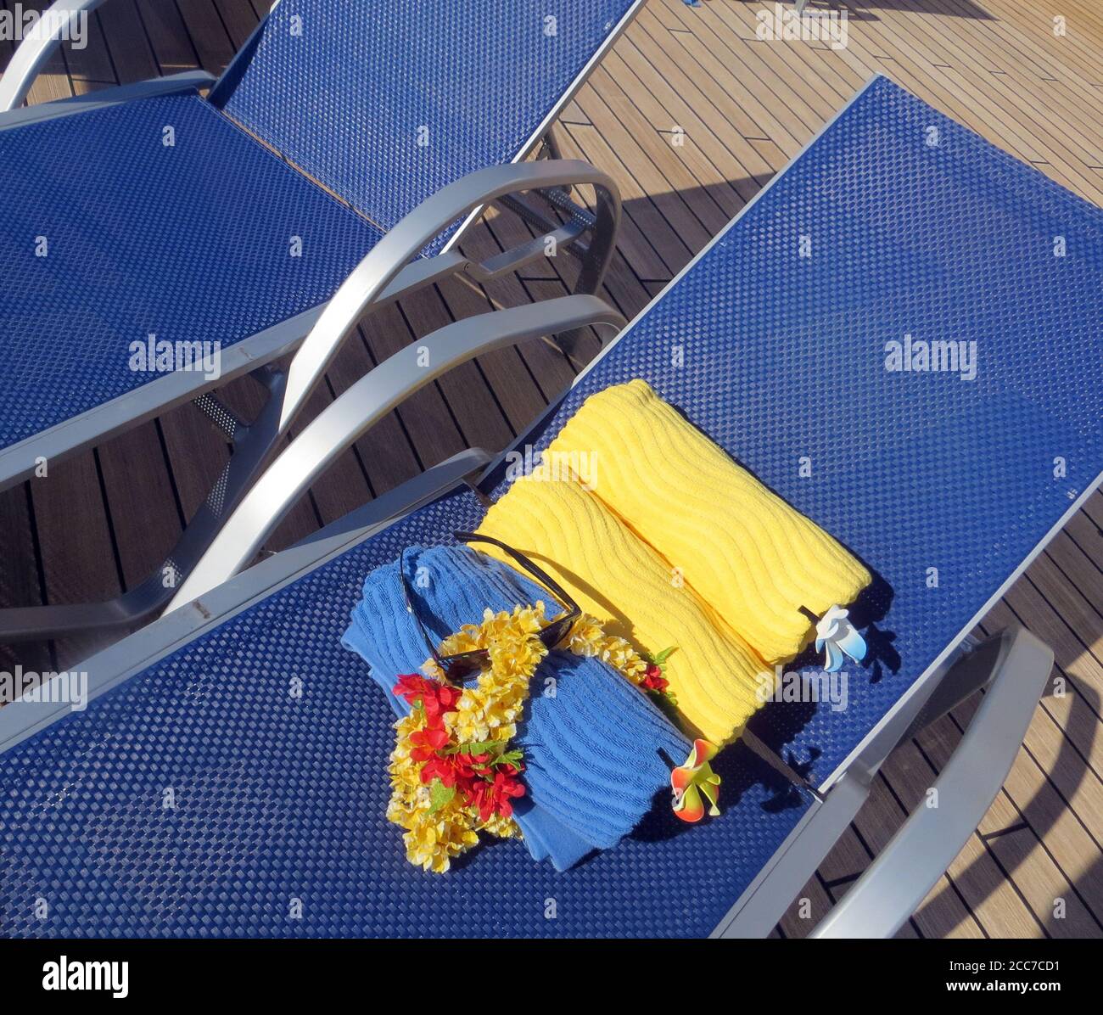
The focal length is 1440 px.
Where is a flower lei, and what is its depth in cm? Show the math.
Location: (480, 731)
Opposite edges: (403, 839), (584, 614)
Size in the image = √((584 − 403)² + (839 − 614)²) = 289 px
Actual size ≈ 28.5 cm
Depth = focal length × actual size / size in the image = 1440 × 28.5 / 289 = 142.0 cm
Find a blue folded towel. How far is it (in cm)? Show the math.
Location: (563, 715)
Opposite edges: (385, 566), (643, 815)
Size in the image = √((643 − 385)² + (815 − 566)²) = 359 px
Actual size ≈ 36.0 cm
Depth = focal length × actual size / size in the image = 1440 × 36.0 / 359 = 144.4 cm
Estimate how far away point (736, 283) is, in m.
1.809
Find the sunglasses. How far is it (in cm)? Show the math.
Location: (482, 655)
Opposite edges: (420, 631), (568, 596)
Size in the image = √((568 − 420)² + (631 − 596)²) = 152 px
Actual size ≈ 15.5 cm
Depth = focal length × actual size / size in the image = 1440 × 15.5 / 152 = 146.8 cm
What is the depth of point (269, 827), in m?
1.391
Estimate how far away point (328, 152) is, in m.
2.052
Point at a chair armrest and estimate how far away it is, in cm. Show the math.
Location: (366, 415)
Opposite edges: (168, 610), (595, 296)
Size in the image = √((595 − 168)² + (610 − 296)²) = 530 px
Actual size ≈ 55.5 cm
Depth = focal length × actual size / size in the image = 1440 × 55.5 / 530 = 150.8 cm
